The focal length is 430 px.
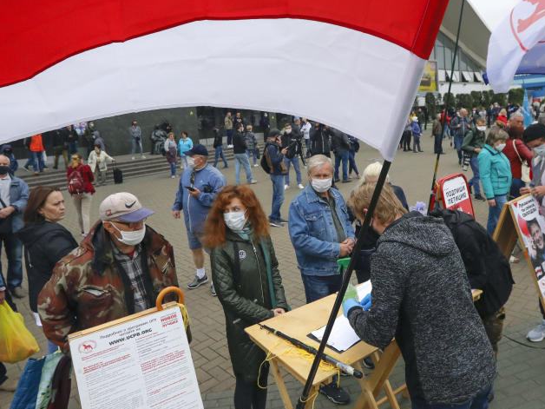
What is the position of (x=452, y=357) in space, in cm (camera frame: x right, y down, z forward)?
(87, 74, 214)

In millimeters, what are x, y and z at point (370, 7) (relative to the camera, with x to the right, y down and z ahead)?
(367, -736, 1600)

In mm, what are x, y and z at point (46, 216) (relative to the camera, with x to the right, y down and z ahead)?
(-2069, 109, 3921)

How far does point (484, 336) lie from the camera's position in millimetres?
2280

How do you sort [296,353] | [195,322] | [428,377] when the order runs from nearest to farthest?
[428,377]
[296,353]
[195,322]

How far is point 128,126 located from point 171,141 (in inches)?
270

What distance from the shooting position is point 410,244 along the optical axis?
2.08 m

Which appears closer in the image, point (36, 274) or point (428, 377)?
point (428, 377)

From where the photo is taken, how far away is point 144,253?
9.74 ft

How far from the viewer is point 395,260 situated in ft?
6.83

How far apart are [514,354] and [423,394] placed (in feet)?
9.20

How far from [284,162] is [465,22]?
195 feet

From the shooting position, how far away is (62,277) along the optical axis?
2.63m

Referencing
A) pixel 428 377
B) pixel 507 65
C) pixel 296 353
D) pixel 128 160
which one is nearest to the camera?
pixel 428 377

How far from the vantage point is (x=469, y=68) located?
66438 mm

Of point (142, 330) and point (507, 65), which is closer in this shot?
point (142, 330)

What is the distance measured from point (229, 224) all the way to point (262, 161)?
6.70 metres

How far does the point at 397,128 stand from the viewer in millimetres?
1570

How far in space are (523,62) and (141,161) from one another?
1816 cm

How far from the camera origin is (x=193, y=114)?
24.9 metres

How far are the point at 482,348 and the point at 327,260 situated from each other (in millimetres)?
1783

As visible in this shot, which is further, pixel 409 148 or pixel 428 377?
pixel 409 148

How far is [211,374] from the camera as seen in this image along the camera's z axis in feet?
14.3
